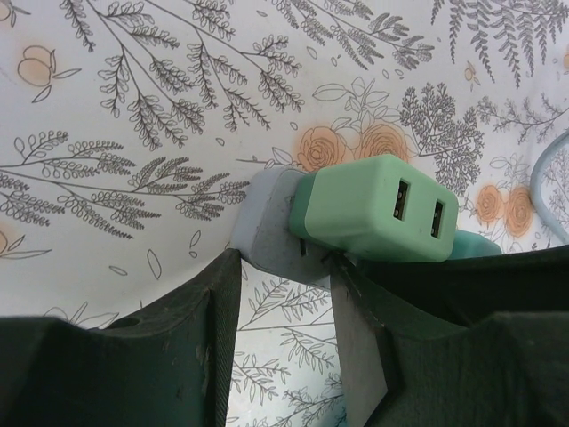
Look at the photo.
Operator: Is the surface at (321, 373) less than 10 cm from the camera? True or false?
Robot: False
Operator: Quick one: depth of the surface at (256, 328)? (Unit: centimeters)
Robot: It's roughly 17.0 cm from the lens.
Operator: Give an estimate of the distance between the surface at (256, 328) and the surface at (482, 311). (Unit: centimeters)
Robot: It's about 10.2 cm.
